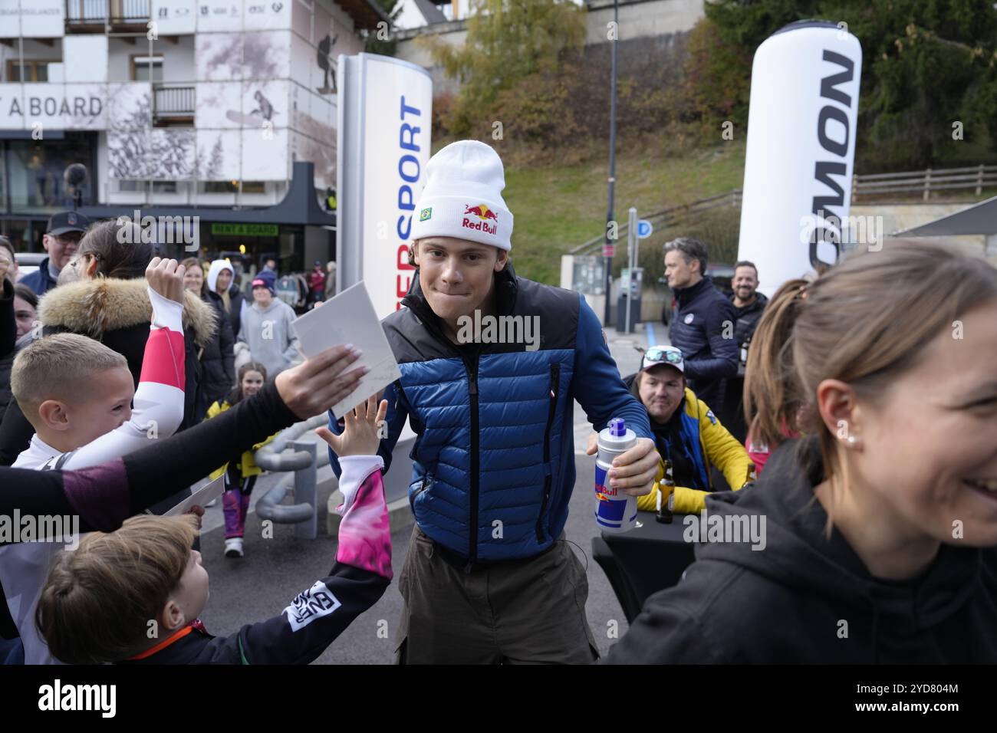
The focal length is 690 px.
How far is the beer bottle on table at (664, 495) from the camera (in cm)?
292.6
